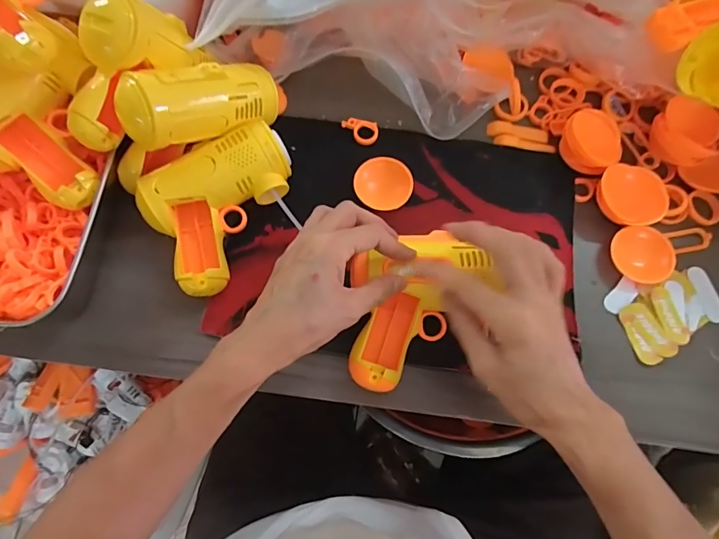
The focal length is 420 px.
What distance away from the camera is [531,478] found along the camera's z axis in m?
0.456

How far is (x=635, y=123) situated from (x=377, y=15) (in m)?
0.279

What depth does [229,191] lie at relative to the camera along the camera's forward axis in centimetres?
36.4

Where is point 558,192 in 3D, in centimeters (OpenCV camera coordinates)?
(18.9, -7.3, 40.1)

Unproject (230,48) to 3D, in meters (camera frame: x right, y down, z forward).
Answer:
(-0.127, -0.217, 0.415)

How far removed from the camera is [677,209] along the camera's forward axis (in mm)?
393

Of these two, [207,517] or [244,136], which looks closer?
[244,136]

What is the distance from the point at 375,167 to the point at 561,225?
181mm

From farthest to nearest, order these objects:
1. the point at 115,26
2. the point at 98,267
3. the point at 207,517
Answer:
the point at 207,517 → the point at 98,267 → the point at 115,26

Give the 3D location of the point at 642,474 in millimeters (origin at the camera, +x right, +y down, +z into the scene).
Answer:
(172, 125, 258)

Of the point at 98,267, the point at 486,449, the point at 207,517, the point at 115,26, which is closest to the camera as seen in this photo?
the point at 115,26

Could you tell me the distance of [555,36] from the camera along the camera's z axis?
1.355 ft

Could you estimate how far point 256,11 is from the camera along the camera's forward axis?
0.358 m

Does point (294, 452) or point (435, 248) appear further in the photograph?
point (294, 452)

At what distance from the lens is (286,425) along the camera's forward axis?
1.486 feet

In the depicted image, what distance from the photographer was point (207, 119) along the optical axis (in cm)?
35.4

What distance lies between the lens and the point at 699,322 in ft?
1.209

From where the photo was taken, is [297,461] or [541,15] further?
[297,461]

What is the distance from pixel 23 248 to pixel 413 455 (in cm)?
47.7

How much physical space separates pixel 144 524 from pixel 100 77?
329 millimetres

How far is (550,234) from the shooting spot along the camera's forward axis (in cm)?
39.3

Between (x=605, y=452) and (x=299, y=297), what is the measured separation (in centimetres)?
20.7

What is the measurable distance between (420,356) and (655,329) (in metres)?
0.203
